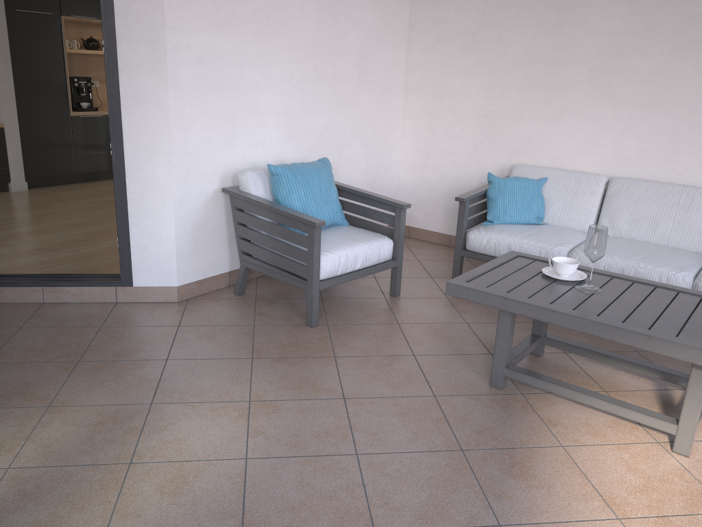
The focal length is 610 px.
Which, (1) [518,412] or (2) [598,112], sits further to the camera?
(2) [598,112]

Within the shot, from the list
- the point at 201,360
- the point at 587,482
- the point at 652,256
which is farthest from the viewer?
the point at 652,256

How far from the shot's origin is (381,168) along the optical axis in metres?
4.94

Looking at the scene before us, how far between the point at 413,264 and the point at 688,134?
1.96m

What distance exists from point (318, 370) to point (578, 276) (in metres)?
1.29

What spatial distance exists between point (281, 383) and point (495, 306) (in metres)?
1.00

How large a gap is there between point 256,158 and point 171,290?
3.21 ft

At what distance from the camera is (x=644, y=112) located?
3.92m

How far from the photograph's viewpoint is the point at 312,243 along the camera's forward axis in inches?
125

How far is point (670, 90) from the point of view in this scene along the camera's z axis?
3803 millimetres

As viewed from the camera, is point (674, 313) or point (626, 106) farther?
point (626, 106)

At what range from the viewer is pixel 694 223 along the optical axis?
3627mm

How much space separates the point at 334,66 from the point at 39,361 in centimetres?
265

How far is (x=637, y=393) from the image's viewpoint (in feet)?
9.07

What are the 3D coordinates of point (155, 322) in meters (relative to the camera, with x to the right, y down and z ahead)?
(-1.06, 0.32, 3.29)

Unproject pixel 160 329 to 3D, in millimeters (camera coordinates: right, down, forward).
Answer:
(-1007, 349, 3207)

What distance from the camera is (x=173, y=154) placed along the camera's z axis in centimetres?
333

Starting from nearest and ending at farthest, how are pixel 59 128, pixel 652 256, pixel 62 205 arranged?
pixel 652 256
pixel 62 205
pixel 59 128

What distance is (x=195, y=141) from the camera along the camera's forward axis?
343 centimetres

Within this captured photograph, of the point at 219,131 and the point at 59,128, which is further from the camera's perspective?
the point at 59,128

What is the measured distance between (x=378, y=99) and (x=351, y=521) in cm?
349

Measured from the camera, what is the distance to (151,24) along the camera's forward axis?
3.12 m

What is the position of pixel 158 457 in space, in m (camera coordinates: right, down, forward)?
(-0.69, 0.69, 2.17)
